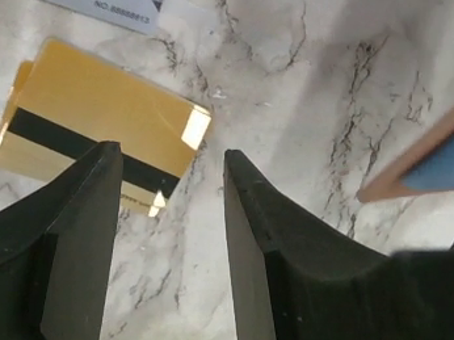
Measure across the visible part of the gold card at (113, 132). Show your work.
Physical size ≈ 9.1 cm
Endpoints: (10, 97), (192, 160)
Size in the image = √((192 - 10)² + (160 - 97)²) = 193 px
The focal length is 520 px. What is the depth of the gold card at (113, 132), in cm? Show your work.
Depth = focal length × physical size / size in the image = 520 × 9.1 / 193 = 24.5 cm
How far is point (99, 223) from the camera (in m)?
0.12
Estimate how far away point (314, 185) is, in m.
0.28
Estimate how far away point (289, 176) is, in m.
0.27
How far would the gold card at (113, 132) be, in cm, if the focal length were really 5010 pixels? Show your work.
Depth = focal length × physical size / size in the image = 5010 × 9.1 / 193 = 236.2 cm
